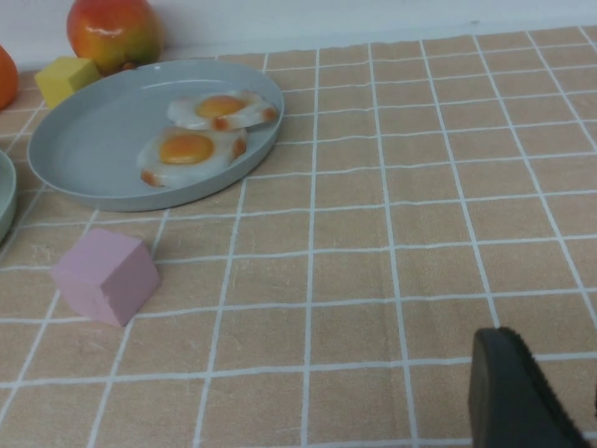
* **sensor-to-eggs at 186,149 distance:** 0.407 m
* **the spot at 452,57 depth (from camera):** 0.493 m
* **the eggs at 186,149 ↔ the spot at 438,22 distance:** 0.286 m
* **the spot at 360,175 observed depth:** 0.381 m
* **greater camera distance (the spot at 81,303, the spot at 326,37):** The spot at 326,37
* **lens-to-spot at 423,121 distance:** 0.422 m
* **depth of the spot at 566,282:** 0.292 m
